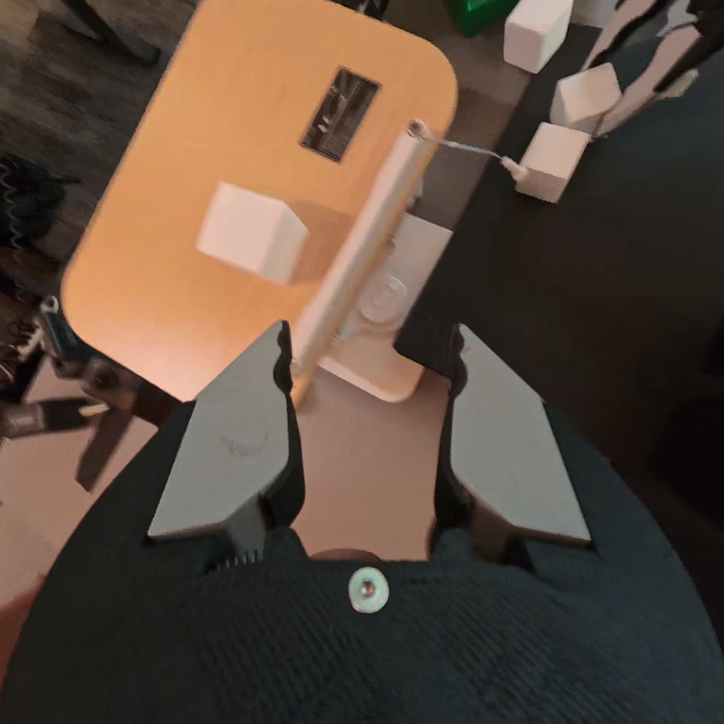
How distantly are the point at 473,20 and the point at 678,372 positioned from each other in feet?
1.492

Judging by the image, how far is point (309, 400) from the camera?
1.481ft

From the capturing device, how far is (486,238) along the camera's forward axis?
396 millimetres

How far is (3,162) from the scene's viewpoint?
49.59 inches

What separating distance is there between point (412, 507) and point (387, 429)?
9.9 cm

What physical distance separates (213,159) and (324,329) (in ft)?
0.568

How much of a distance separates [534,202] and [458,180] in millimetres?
97

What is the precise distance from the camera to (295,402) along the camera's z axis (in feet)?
0.889

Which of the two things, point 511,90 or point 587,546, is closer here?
point 587,546

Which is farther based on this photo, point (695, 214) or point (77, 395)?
point (77, 395)

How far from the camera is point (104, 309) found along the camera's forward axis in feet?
0.969

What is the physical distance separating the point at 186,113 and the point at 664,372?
0.511 metres

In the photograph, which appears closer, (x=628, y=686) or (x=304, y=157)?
(x=628, y=686)

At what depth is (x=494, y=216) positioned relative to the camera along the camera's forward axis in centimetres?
39.5

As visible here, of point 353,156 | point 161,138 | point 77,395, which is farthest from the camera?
point 77,395

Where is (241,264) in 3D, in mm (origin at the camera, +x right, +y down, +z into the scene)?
(-80, -65, 224)

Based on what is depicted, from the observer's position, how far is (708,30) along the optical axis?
242 millimetres

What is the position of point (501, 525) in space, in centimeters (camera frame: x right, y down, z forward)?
(2.6, 3.0, 6.2)

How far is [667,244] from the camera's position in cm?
34.3

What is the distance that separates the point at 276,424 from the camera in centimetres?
8.4

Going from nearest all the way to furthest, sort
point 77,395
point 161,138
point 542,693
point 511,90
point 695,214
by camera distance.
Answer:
1. point 542,693
2. point 161,138
3. point 695,214
4. point 511,90
5. point 77,395

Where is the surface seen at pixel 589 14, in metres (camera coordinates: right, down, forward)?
(0.272, -0.417, 0.386)

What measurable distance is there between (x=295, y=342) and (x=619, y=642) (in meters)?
0.222
